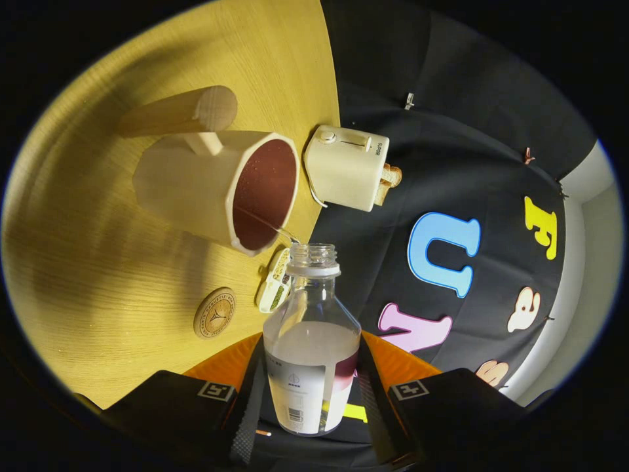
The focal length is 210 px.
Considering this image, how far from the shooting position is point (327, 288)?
11.5 centimetres

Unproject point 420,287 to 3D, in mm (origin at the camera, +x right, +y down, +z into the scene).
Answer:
(366, 201, 660)

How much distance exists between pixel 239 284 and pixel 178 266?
13.3 centimetres

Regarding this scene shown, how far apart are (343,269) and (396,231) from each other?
241 mm

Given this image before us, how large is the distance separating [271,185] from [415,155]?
0.88 m

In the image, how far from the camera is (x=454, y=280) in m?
0.64

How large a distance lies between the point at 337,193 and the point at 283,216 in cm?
37.2

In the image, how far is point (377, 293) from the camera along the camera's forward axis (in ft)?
2.22

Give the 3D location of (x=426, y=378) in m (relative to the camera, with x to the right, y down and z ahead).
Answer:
(0.048, 0.069, 0.062)

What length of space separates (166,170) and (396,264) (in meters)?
0.72

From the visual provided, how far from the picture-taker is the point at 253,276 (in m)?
0.34

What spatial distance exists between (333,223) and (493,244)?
0.67 meters

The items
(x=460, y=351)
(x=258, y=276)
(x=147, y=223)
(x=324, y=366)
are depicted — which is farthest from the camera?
(x=460, y=351)

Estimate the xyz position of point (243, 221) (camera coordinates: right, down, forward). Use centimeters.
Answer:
(-4.7, -1.1, 13.6)

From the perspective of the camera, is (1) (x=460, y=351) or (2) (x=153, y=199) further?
(1) (x=460, y=351)

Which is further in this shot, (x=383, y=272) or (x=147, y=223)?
(x=383, y=272)

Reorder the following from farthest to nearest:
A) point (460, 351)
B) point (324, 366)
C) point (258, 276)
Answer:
point (460, 351)
point (258, 276)
point (324, 366)

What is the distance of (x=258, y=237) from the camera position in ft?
0.41

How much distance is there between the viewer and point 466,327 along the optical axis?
1.924ft

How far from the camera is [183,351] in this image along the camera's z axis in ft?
0.60

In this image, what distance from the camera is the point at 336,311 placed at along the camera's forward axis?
113 millimetres

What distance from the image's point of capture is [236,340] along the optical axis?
1.041 ft

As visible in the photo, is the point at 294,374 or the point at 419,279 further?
the point at 419,279
